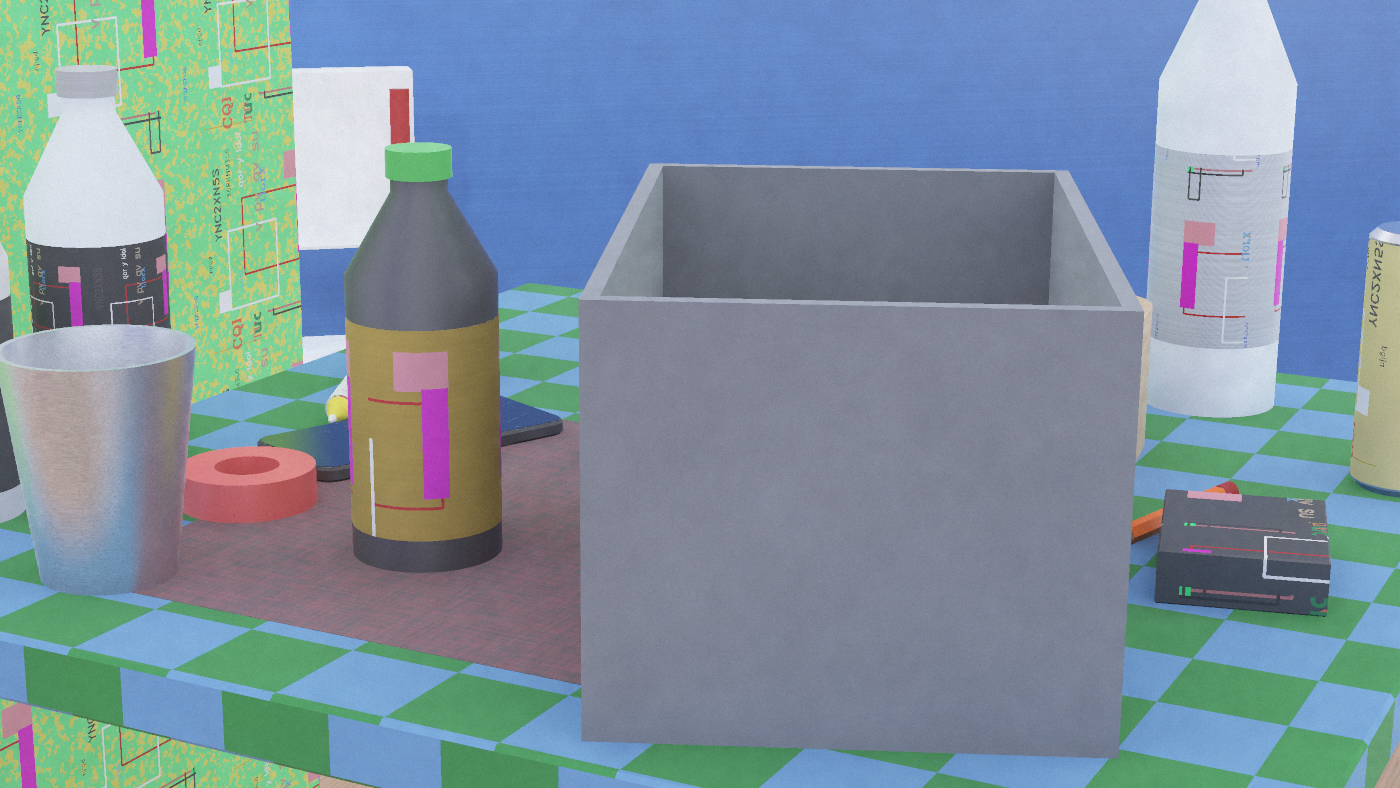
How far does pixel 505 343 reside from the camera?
1.477 meters

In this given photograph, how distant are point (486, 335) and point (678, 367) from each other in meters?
0.230

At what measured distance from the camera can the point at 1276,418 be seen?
4.322ft

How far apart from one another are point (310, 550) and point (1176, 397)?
519 mm

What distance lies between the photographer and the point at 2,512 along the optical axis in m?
1.119

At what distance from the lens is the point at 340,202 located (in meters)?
3.328

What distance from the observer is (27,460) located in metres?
1.007

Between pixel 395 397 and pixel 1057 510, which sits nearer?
pixel 1057 510

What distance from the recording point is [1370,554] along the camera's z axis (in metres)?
1.088

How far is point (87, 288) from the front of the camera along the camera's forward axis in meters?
1.146

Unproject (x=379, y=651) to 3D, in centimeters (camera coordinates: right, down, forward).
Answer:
(-13.3, 10.7, 96.0)

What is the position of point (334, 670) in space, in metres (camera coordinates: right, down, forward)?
(-0.148, 0.112, 0.939)

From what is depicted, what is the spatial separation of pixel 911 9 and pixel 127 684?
3.042 m

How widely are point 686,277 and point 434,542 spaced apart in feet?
0.601

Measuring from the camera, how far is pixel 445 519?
41.29 inches

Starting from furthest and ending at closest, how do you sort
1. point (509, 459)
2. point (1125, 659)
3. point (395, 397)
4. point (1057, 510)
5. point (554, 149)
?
point (554, 149), point (509, 459), point (395, 397), point (1125, 659), point (1057, 510)

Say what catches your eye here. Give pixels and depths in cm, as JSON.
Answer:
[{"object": "cup", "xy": [101, 451], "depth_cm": 99.7}, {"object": "box", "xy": [1243, 553], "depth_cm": 101.1}]

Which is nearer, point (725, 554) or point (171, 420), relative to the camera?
point (725, 554)
